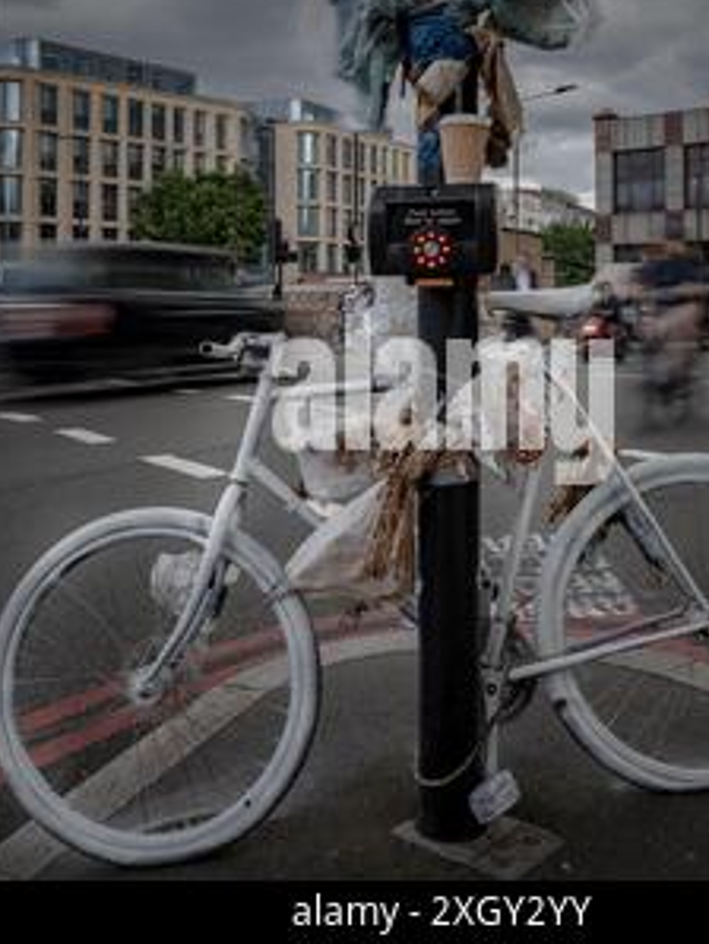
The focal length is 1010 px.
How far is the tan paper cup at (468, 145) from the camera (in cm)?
235.9
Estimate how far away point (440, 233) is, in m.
2.26
